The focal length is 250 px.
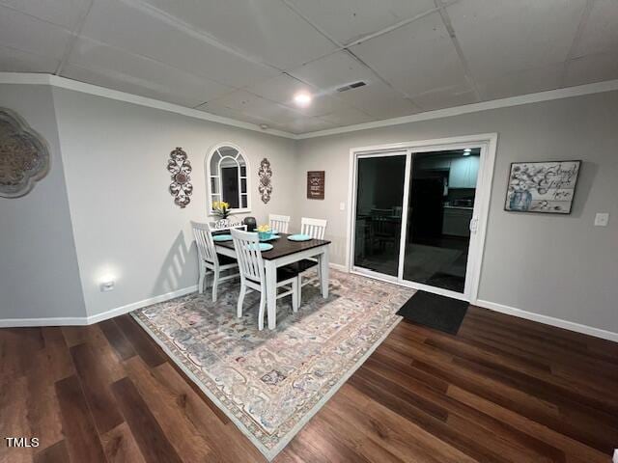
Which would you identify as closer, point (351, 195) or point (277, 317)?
point (277, 317)

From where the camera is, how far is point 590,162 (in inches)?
92.0

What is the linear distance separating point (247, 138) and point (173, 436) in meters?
3.62

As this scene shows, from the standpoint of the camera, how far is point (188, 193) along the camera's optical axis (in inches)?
128

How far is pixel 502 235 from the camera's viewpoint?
2.86 metres

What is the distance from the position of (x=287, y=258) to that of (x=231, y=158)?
6.52 feet

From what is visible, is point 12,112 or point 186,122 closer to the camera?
point 12,112

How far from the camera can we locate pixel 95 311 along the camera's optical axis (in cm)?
265

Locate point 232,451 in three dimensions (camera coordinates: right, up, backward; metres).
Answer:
(-0.43, -1.23, -1.37)

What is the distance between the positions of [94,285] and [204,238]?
1193 mm

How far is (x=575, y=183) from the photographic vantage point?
94.6 inches

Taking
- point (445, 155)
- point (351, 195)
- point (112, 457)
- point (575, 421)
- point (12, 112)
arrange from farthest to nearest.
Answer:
1. point (351, 195)
2. point (445, 155)
3. point (12, 112)
4. point (575, 421)
5. point (112, 457)

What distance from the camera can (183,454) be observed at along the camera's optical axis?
1.35 m

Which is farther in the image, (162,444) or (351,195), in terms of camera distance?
(351,195)

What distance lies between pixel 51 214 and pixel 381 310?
3.60m

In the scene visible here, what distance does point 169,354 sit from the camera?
2145 mm

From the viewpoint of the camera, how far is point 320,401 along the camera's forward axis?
5.55ft

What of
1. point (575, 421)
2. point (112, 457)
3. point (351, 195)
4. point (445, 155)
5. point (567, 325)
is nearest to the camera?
point (112, 457)

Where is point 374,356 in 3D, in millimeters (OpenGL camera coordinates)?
(574, -1102, -2164)

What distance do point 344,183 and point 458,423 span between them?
129 inches

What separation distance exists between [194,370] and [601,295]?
3.83 meters

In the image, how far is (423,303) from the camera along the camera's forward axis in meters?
3.14

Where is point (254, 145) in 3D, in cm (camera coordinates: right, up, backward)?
(-88, 140, -398)
